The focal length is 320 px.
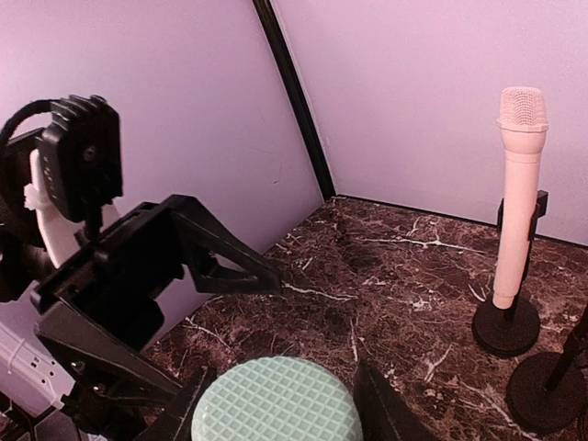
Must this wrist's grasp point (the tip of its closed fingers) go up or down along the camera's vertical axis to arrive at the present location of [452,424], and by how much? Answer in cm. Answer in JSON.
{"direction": "down", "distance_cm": 19.9}

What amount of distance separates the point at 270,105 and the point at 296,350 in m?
0.57

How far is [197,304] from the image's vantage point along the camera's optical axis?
0.71 metres

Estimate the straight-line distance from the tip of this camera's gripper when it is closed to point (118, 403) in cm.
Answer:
10.1

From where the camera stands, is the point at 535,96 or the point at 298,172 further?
the point at 298,172

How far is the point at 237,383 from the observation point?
65mm

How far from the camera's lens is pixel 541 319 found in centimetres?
35.0

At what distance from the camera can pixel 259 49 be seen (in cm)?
70.0

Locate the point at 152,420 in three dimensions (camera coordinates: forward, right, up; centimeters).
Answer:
(6.2, -3.2, -4.8)

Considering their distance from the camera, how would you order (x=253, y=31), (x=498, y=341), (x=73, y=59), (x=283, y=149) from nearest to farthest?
(x=498, y=341) < (x=73, y=59) < (x=253, y=31) < (x=283, y=149)

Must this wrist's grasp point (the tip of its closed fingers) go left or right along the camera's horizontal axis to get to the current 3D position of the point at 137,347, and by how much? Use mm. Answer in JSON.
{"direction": "left", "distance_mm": 89}

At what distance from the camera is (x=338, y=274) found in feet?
1.99

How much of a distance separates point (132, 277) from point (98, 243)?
0.03 meters

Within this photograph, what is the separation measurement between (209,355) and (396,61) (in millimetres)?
667

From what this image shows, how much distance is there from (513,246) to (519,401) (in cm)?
20.5

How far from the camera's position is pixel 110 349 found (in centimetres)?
10.8

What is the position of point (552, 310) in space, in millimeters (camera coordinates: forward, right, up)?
(349, 410, -137)

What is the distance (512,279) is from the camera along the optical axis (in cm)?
26.7

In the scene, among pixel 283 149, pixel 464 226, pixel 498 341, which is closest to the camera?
pixel 498 341

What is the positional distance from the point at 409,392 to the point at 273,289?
0.356ft

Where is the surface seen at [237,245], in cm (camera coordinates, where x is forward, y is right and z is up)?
(17.0, -2.6, -1.3)

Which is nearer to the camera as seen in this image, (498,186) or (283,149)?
(498,186)

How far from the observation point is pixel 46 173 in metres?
0.11

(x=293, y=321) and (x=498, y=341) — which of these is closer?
(x=498, y=341)

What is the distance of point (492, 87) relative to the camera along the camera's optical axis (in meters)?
0.43

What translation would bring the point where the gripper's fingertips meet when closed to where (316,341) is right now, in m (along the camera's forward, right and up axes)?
(0.396, 0.050, -0.144)

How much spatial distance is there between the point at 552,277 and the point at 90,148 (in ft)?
2.02
